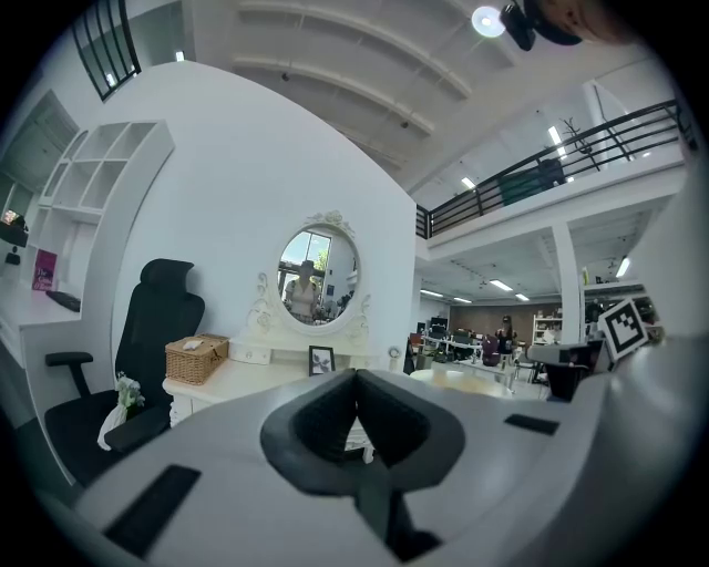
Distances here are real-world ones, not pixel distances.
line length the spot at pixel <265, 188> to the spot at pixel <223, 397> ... 1.004 m.
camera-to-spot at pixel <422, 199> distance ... 5.211 m.
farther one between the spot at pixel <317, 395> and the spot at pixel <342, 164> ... The spot at pixel <342, 164>.
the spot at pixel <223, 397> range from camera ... 0.323 m.
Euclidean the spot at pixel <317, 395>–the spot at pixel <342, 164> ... 1.358 m.
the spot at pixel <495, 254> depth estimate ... 2.800 m.
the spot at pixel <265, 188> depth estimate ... 0.827 m.
